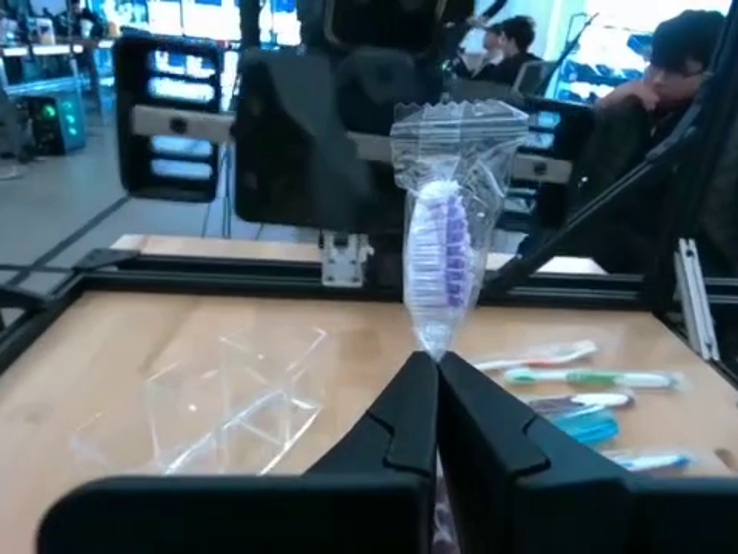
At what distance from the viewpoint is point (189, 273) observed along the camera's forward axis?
0.623 metres

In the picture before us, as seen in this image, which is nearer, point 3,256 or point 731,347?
point 731,347

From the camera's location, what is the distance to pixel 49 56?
420.0cm

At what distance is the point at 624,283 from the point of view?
67.8cm

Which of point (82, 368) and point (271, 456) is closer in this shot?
point (271, 456)

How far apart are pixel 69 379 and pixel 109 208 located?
3.208 meters

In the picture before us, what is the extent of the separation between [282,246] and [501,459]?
0.705m

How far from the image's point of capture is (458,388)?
3.32 inches

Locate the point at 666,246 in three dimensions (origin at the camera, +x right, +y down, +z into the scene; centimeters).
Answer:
(37.7, -3.8, 61.5)

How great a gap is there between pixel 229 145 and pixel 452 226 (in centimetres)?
10.7

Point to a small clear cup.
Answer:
(216,405)

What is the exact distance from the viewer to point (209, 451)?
0.382 metres

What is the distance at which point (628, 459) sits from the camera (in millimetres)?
397

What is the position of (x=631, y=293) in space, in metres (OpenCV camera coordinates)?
(0.357, 0.022, 0.663)

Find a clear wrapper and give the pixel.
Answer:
(438, 254)

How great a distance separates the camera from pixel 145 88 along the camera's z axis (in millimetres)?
178

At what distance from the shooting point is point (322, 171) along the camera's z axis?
0.176m

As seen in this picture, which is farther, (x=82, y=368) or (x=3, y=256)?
(x=3, y=256)

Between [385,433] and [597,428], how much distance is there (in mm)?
410
